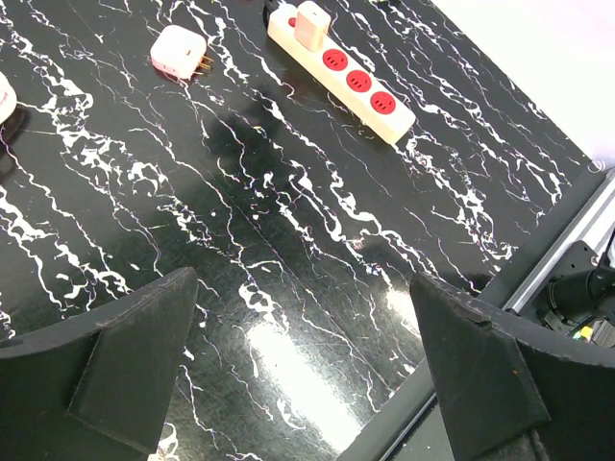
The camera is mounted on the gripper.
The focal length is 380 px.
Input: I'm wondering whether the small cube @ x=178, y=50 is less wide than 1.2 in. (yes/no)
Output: no
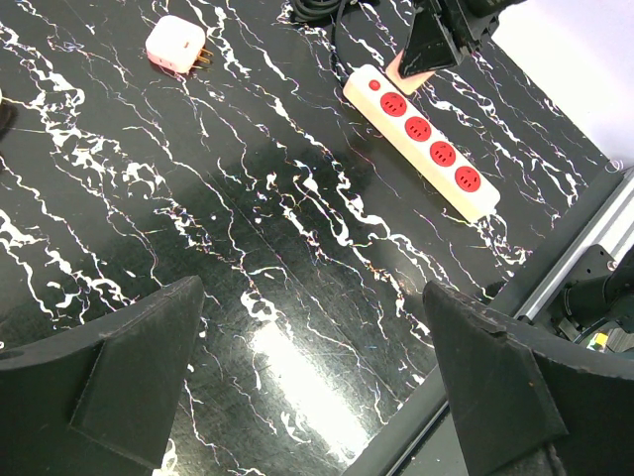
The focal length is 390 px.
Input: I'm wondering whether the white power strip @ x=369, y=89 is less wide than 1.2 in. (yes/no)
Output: no
